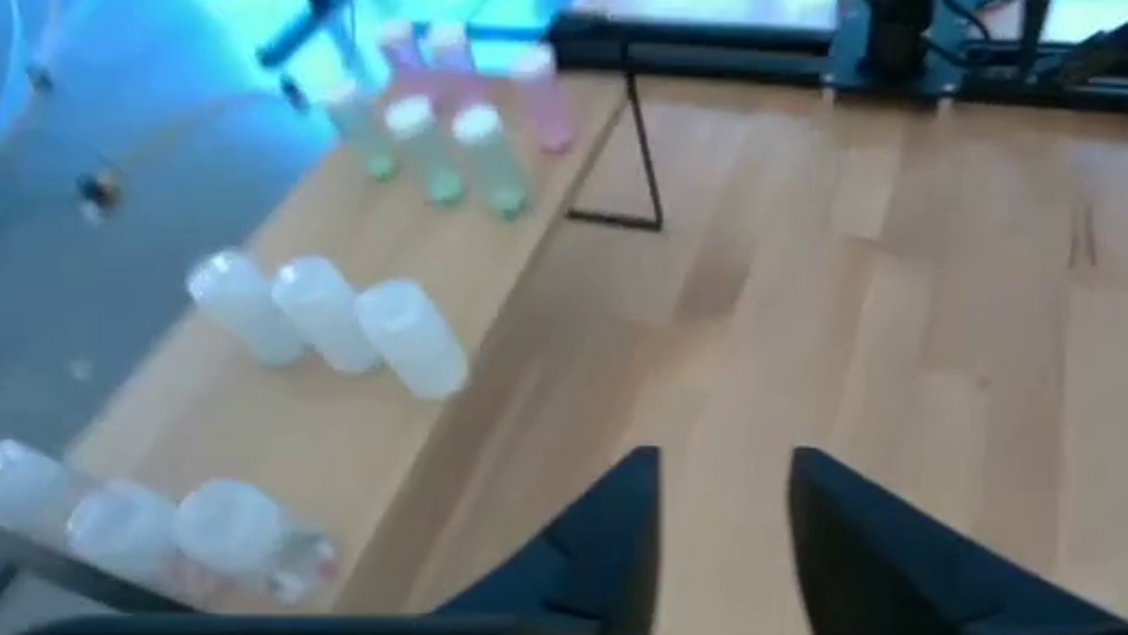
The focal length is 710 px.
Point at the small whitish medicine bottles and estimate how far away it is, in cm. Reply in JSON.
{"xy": [318, 314], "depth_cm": 33.4}
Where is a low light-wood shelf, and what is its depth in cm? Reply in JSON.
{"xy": [201, 414], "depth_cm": 37.5}
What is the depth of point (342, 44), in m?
2.606
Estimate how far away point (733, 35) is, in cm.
74.4
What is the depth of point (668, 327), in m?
0.553
